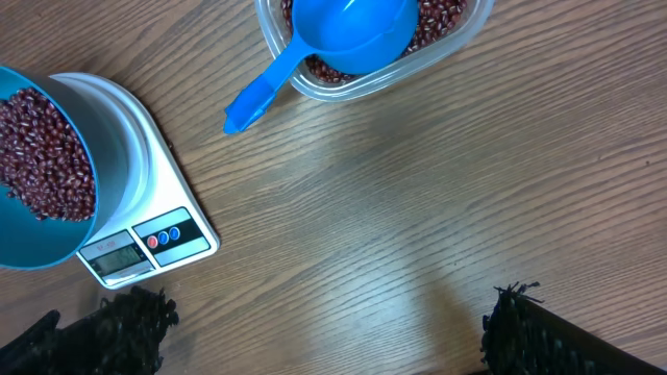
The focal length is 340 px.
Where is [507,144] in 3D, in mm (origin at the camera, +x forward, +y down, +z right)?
(322, -40, 169)

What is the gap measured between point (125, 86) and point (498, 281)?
435 millimetres

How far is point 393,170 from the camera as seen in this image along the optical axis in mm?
337

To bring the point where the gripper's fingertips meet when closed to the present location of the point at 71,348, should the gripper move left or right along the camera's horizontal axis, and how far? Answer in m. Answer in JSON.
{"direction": "left", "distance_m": 0.048}

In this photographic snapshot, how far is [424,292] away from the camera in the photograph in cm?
37.1

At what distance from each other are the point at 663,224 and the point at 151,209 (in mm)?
511

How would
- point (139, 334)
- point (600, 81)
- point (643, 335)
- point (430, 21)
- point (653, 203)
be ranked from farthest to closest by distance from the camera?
1. point (643, 335)
2. point (653, 203)
3. point (600, 81)
4. point (430, 21)
5. point (139, 334)

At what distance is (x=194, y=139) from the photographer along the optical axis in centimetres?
34.4

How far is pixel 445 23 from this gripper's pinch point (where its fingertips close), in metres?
0.244

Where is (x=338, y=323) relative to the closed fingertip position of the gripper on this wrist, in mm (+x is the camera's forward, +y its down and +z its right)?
(295, 124, 9)

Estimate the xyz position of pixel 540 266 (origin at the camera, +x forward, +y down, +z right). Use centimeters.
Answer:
(35.2, 8.5, 22.0)

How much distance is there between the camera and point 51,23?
32.4cm

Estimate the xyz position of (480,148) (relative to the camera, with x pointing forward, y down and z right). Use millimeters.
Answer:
(325, -36, 145)

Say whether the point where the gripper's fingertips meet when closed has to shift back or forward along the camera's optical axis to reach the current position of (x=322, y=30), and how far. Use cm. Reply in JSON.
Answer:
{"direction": "forward", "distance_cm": 14.3}

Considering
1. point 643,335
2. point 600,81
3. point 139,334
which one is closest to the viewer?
point 139,334

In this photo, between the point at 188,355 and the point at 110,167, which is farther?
the point at 188,355

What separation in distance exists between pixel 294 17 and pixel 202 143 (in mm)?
169

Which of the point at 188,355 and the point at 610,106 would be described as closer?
the point at 610,106

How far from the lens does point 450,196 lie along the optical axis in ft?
1.114

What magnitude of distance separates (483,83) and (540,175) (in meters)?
0.107

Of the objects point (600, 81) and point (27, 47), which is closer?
point (600, 81)

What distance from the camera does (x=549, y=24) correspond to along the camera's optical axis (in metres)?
0.292

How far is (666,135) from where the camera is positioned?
30.9 cm

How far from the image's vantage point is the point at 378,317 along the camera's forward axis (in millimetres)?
383

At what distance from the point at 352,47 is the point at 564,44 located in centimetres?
20.5

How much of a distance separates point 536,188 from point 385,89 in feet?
0.584

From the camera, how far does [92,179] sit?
0.303m
